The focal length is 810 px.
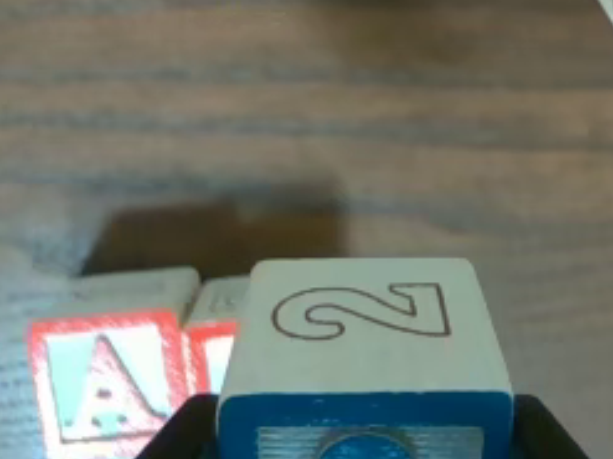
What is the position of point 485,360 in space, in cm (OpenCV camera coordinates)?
(1.9, 1.4, 8.6)

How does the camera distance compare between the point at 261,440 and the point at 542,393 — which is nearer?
the point at 261,440

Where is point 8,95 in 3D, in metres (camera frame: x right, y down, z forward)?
(-0.066, -0.030, 0.181)

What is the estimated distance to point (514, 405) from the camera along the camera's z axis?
0.295 feet

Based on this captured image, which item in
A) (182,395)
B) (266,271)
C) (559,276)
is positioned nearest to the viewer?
(266,271)

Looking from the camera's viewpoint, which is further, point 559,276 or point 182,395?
point 559,276

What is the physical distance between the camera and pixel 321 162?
184 millimetres

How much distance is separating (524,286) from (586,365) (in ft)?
0.08

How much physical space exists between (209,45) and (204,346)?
65 mm

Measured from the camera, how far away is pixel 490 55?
0.18 metres

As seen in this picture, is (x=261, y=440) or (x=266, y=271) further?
(x=266, y=271)

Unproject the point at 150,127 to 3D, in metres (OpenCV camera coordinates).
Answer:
(-0.035, -0.023, 0.182)

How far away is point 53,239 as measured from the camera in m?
0.19

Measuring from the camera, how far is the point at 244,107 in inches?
7.13

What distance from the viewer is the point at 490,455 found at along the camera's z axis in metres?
0.08

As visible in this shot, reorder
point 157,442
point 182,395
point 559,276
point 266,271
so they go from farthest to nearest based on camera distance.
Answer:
point 559,276
point 182,395
point 266,271
point 157,442

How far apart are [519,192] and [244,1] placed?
7.6 cm

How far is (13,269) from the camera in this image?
0.19m

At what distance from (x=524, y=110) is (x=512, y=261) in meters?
0.04

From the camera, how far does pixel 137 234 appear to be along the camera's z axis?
188mm

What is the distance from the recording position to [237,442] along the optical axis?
0.08 metres

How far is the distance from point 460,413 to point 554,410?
0.13 meters
